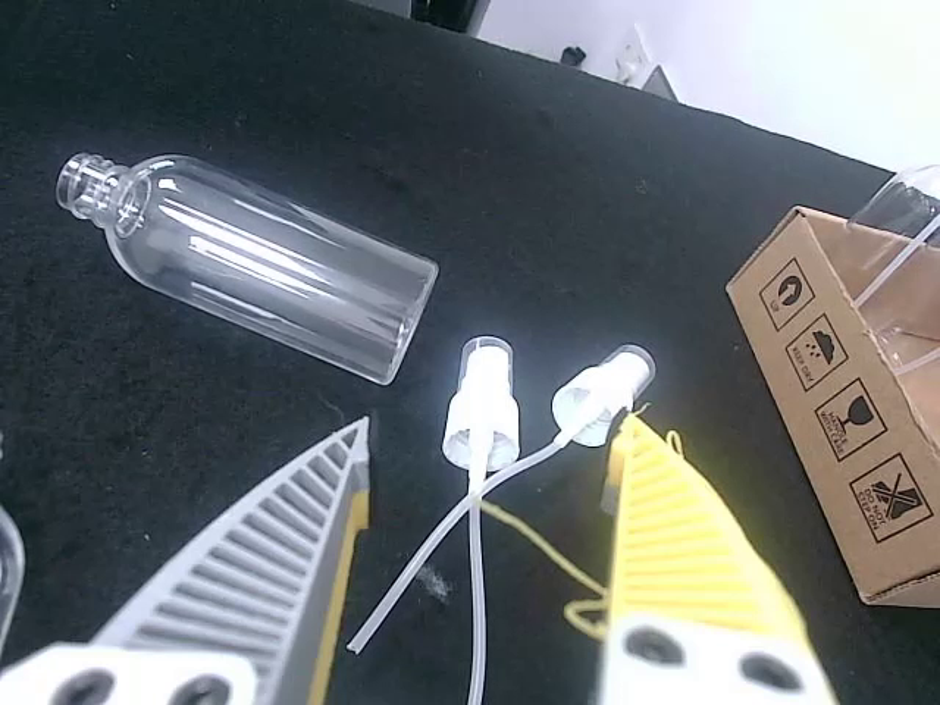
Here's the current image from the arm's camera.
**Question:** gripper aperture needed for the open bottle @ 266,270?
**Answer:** 4.5 cm

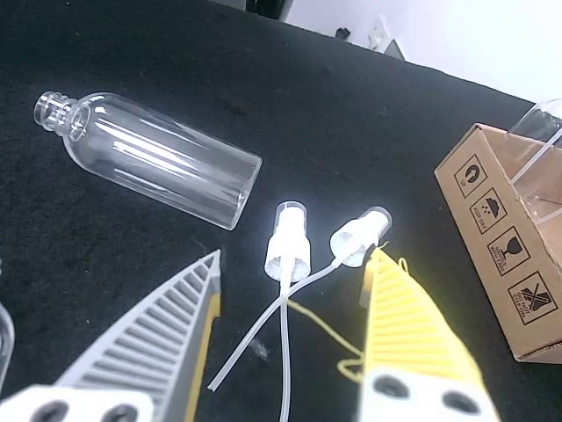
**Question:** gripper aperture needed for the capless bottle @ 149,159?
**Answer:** 4.5 cm

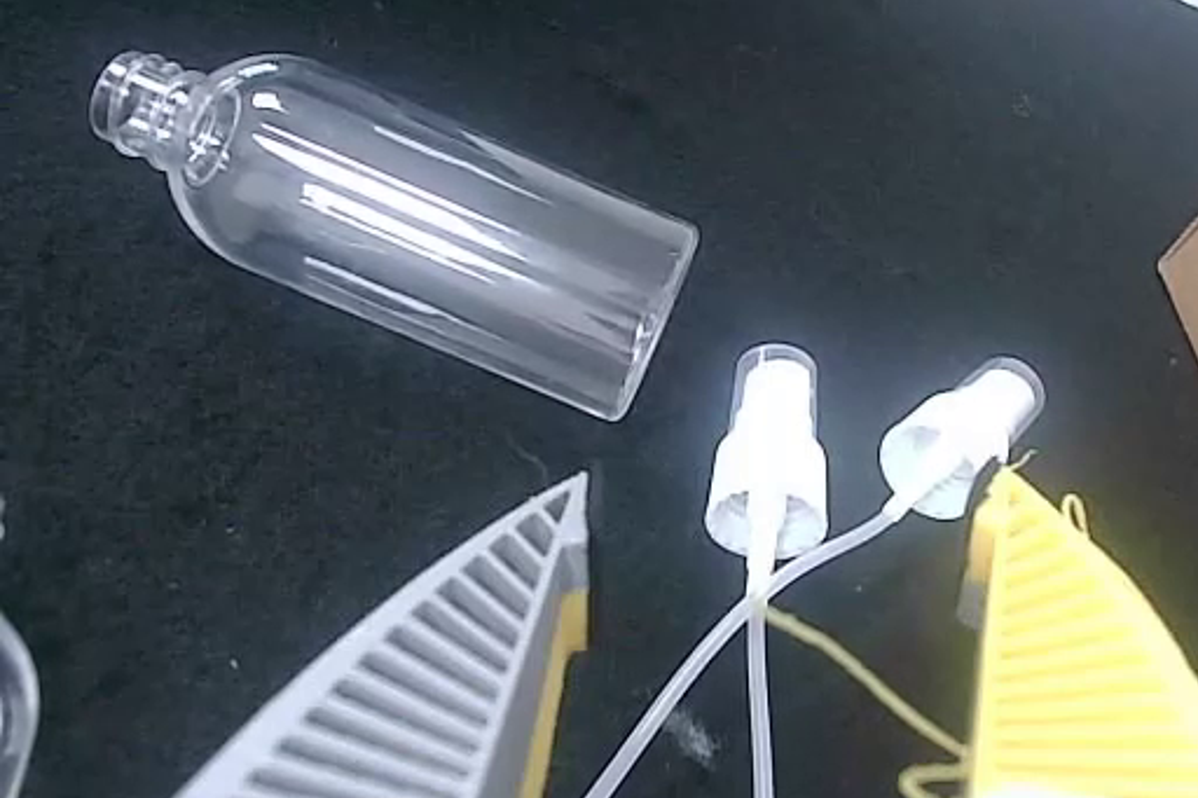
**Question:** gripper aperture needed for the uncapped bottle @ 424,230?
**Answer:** 4.5 cm

